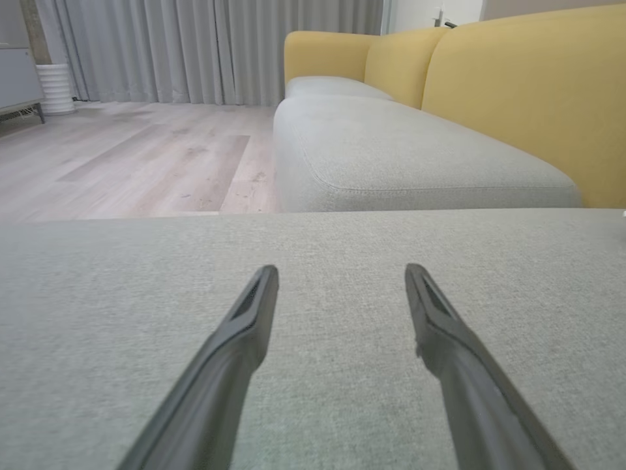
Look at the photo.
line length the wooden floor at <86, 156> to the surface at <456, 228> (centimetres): 194.5
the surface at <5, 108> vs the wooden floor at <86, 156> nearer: wooden floor at <86, 156>
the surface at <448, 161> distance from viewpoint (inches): 22.9
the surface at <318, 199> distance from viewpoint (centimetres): 54.1
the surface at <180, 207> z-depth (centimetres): 120.8
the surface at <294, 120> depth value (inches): 38.8
